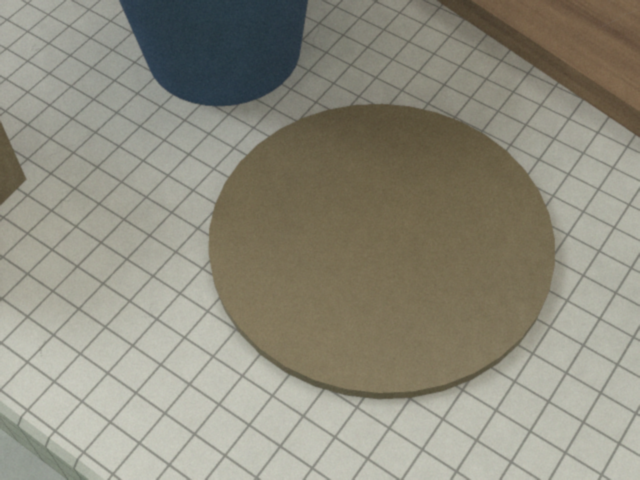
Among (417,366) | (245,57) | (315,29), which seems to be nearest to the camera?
(417,366)

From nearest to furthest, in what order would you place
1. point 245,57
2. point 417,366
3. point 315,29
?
point 417,366, point 245,57, point 315,29

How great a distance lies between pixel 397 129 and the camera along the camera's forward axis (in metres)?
0.288

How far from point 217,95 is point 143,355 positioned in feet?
0.289

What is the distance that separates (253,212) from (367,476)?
3.26 inches

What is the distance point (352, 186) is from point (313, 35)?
0.067m

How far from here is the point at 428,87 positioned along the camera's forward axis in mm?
303

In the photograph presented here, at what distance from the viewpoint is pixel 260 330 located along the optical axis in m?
0.251

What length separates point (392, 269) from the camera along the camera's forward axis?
26.1cm

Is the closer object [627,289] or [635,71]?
[627,289]

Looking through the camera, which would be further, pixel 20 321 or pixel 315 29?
pixel 315 29

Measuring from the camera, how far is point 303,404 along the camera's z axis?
24.3 centimetres

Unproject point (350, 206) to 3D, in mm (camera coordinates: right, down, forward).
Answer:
(9, -10, 273)

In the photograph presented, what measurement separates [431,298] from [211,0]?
0.100 meters

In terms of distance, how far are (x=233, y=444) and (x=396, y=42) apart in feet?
0.485

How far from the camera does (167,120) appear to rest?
0.297 meters

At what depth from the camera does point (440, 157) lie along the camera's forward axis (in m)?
0.282

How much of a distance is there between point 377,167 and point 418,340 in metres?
0.058

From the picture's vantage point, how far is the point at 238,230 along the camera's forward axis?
0.881 ft

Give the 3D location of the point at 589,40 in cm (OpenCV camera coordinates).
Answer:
(8.6, -6.3, 30.1)

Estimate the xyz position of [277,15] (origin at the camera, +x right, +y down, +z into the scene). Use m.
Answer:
(-0.012, -0.064, 0.271)

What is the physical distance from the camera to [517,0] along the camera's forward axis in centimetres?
31.1
